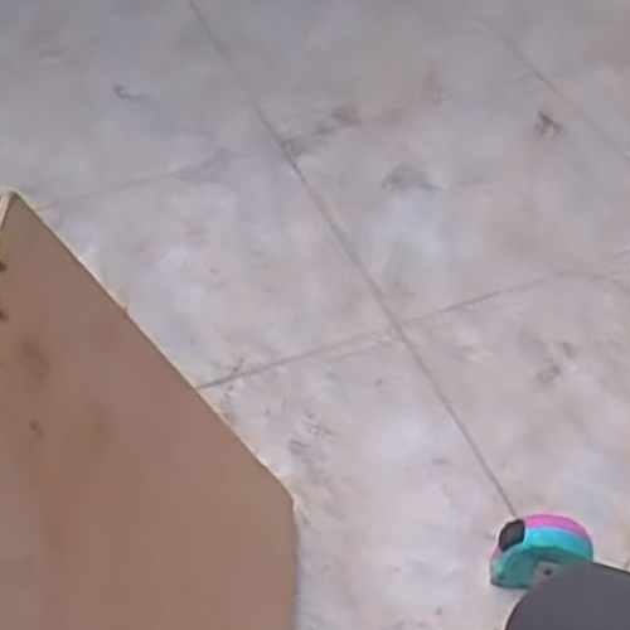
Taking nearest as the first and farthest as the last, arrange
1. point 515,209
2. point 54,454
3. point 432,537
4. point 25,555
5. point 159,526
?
point 25,555 < point 54,454 < point 159,526 < point 432,537 < point 515,209

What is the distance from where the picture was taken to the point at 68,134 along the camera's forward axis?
151.3 cm

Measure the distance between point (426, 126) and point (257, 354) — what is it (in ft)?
1.534

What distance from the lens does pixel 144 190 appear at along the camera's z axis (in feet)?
4.505

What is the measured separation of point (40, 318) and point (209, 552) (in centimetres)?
22.0

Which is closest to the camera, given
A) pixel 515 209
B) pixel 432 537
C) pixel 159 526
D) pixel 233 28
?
pixel 159 526

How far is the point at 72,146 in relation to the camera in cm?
150.0

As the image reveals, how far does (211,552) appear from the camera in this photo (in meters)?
0.760

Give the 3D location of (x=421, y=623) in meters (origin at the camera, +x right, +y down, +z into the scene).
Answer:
(0.093, 0.268, 0.856)

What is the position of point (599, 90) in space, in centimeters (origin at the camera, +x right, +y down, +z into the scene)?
(40.3, -31.8, 144.8)

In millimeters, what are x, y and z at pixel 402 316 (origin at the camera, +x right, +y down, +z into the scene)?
(101, 2, 1162)

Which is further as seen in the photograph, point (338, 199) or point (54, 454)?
point (338, 199)

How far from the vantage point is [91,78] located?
1.592 meters

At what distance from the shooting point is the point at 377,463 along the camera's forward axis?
990 mm

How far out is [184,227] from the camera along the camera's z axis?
132.0 centimetres

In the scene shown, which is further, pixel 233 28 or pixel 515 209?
pixel 233 28

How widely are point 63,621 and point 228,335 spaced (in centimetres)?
59.5

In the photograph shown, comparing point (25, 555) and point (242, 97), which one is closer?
point (25, 555)

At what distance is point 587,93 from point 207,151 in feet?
1.799

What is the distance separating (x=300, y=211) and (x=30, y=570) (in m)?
0.823

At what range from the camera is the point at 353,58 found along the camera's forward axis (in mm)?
1604

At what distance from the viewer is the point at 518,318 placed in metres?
1.115

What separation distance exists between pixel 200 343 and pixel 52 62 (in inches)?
27.54
